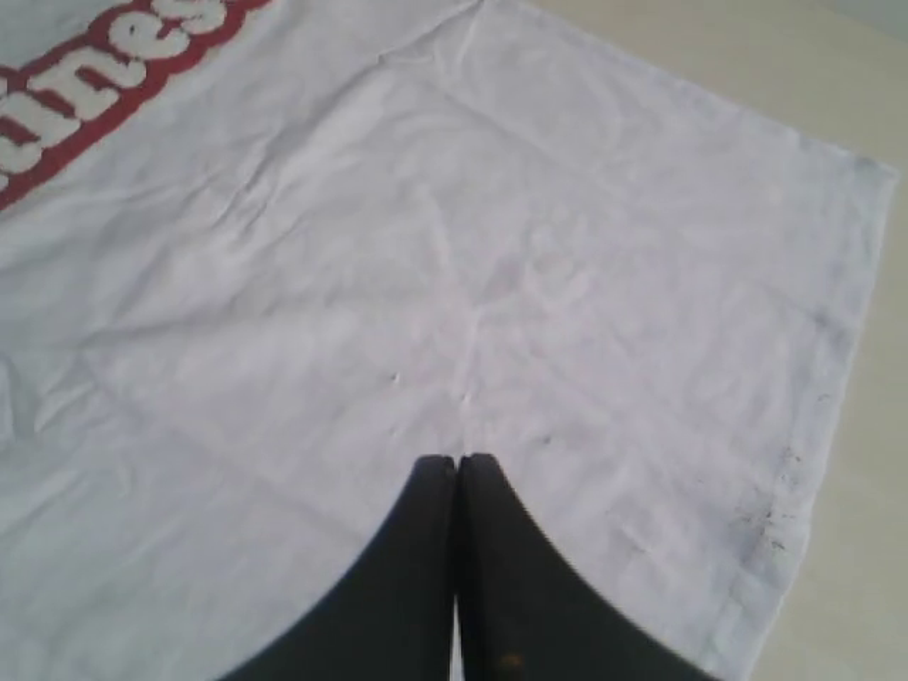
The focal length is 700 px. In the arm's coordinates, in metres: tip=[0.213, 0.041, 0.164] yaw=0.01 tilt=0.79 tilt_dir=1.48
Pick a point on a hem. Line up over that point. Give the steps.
Hem: pixel (837, 356)
Spot straight below the gripper: (399, 584)
Offset right in the image: about 0.223 m
Offset up in the image: about 0.115 m
Image right, in the arm's axes = (cos(yaw), sin(yaw)) = (cos(0.01), sin(0.01)) = (1.000, 0.010)
Image up, in the arm's axes = (-sin(yaw), cos(yaw)) = (-0.010, 1.000)
Move = offset right * image right + offset up * image up = 0.223 * (1.000, 0.010) + 0.115 * (-0.010, 1.000) = (0.222, 0.117) m
Target = tip + move = (0.213, 0.041) + (0.222, 0.117) = (0.435, 0.158) m
Distance to move = sqrt(0.222^2 + 0.117^2) = 0.251 m
Lined up before moving (within 0.02 m)? 0.251 >= 0.02, so no
